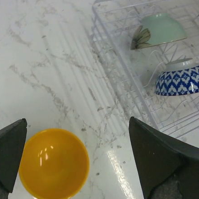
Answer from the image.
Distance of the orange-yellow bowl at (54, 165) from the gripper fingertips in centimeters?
Roughly 19.7 centimetres.
